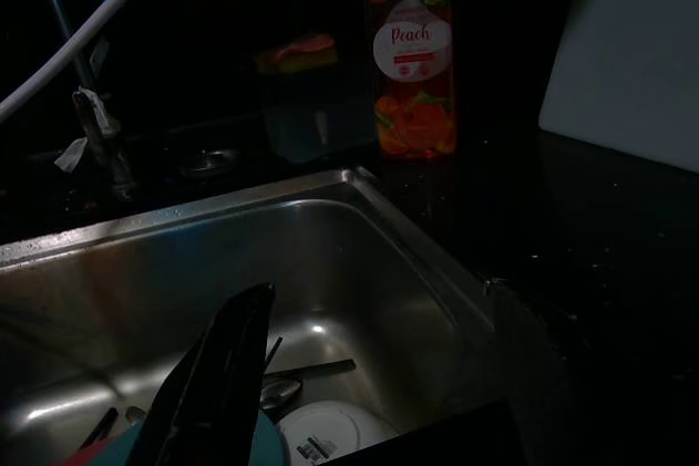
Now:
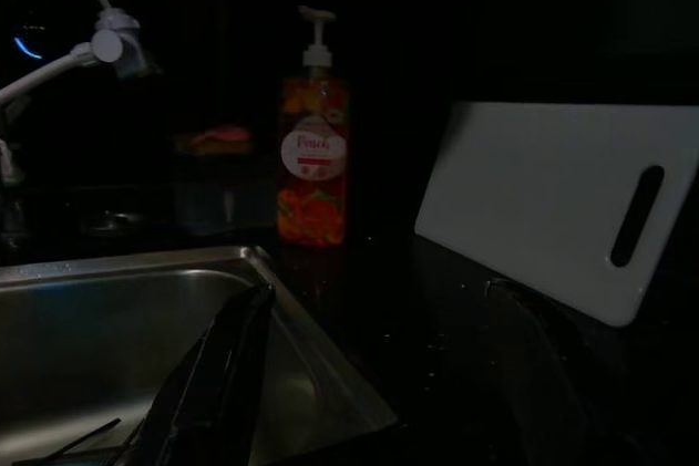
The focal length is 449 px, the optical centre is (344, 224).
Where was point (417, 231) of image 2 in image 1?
[542, 126]
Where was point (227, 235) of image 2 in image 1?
[325, 158]
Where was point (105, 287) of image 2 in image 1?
[215, 227]
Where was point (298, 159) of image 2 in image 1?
[394, 59]
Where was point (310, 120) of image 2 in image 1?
[404, 5]
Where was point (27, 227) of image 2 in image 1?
[134, 176]
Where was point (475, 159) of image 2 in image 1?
[621, 19]
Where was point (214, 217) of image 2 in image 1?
[309, 141]
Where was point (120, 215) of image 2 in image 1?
[216, 152]
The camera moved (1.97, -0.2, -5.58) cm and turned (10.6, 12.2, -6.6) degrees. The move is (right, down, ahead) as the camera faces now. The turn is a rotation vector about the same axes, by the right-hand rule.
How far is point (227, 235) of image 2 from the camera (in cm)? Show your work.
Same point in image 1: (325, 158)
Lens distortion: small
Without the rotation = (325, 158) rotated by (-10.6, -12.2, 6.6) degrees = (231, 234)
Disparity in x = 231 − 227 = 4 px, too small to triangulate
Depth by eye ≈ 61.4 cm
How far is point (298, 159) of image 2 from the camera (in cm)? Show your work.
Same point in image 1: (394, 59)
Lens distortion: small
Without the rotation = (394, 59) rotated by (-10.6, -12.2, 6.6) degrees = (311, 150)
Disparity in x = 311 − 298 = 13 px
Pixels from centre = 311 − 344 = -33 px
Depth = (focal length × move right − pixels from centre × move ahead) / disparity = (449 × 1.97 − (-33) × (-5.58)) / 13 = (884.53 − 184.14) / 13 = 700.39 / 13 = 53.9 cm
